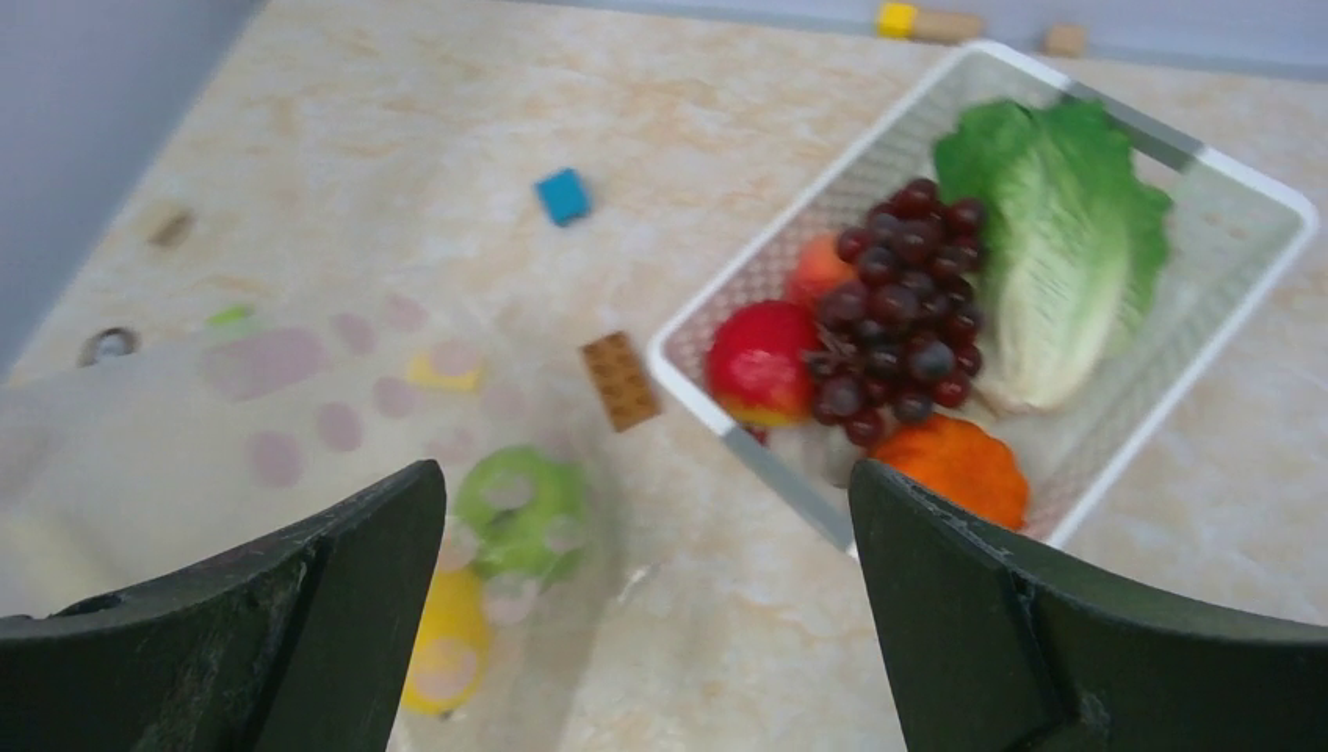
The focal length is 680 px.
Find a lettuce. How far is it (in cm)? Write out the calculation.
Pixel: (1054, 242)
Endpoints: (1038, 109), (1090, 372)
Apparent size = sqrt((1090 - 1038)^2 + (372 - 109)^2) = 268 px
Real size: about 14.4 cm
Distance = focal length * real size / apparent size = 680 * 14.4 / 268 = 36.5 cm
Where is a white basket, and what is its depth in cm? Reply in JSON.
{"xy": [1237, 298], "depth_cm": 33.6}
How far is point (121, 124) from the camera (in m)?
0.61
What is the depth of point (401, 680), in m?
0.12
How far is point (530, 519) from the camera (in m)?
0.34
